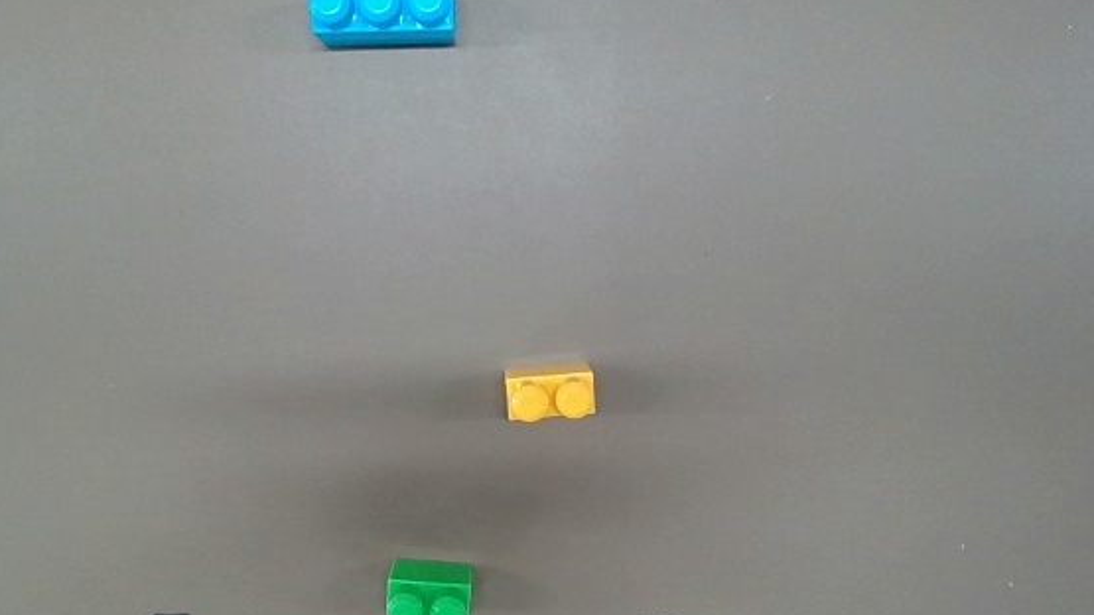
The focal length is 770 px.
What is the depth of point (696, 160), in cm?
55.4
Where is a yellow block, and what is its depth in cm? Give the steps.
Pixel: (539, 393)
Edges: (508, 396), (594, 388)
Size in the image = sqrt((594 - 508)^2 + (396 - 388)^2) = 86 px
Real size: about 6.0 cm
Distance from the camera = focal length * real size / size in the image = 770 * 6.0 / 86 = 53.7 cm
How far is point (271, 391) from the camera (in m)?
0.585
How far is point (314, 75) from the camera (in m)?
0.547
